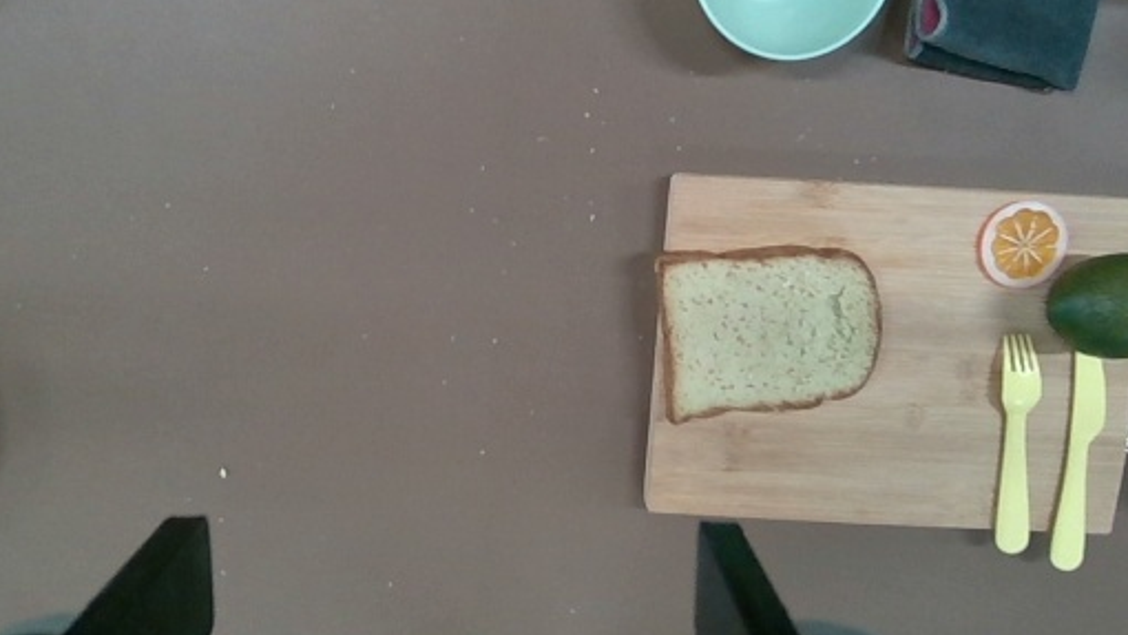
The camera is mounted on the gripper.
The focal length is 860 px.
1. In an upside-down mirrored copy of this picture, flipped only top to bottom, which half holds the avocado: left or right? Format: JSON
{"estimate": "right"}
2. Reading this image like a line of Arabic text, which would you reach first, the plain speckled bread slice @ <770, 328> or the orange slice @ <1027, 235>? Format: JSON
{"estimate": "the orange slice"}
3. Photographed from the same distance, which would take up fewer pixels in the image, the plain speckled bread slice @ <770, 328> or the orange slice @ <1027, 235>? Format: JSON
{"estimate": "the orange slice"}
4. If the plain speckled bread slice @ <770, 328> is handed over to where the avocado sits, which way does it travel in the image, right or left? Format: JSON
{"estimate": "right"}
